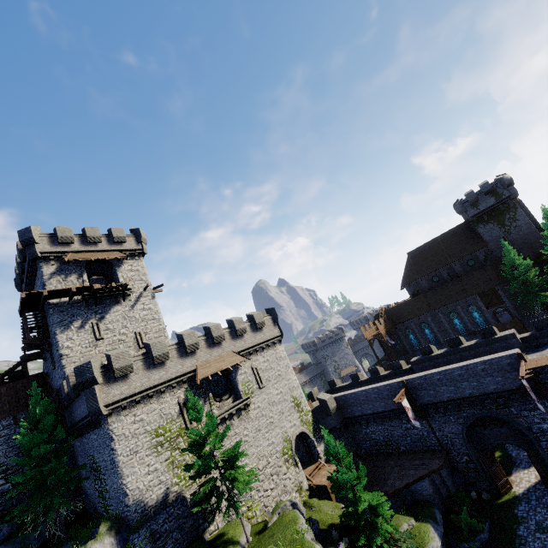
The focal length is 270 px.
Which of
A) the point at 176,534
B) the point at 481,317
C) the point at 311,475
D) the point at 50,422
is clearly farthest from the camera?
the point at 481,317

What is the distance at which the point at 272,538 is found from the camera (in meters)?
18.2

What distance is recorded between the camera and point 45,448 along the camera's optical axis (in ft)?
70.3

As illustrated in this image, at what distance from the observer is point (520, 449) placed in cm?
2772

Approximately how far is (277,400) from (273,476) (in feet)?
22.0

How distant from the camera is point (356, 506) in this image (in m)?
19.9

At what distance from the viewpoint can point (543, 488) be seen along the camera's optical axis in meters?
22.4

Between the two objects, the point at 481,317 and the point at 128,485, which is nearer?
the point at 128,485

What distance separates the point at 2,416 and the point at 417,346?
188 feet

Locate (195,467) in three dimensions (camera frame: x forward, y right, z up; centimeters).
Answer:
(1872, -535, -1319)

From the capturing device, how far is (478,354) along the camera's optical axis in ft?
86.5

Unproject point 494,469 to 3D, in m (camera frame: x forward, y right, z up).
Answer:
(23.94, 19.26, -17.09)

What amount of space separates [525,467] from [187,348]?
33.1 m

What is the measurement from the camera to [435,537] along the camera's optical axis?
747 inches

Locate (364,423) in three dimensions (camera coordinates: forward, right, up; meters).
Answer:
(31.66, 10.44, -17.26)

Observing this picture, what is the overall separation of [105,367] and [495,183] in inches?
2209

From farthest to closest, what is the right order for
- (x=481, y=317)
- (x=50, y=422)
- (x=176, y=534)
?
(x=481, y=317), (x=50, y=422), (x=176, y=534)

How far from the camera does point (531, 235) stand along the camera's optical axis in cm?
4097

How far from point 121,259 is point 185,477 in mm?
23055

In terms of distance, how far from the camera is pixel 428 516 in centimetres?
2098

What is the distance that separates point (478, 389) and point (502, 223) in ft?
105

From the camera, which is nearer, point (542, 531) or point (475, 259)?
point (542, 531)

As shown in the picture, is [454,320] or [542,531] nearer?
[542,531]
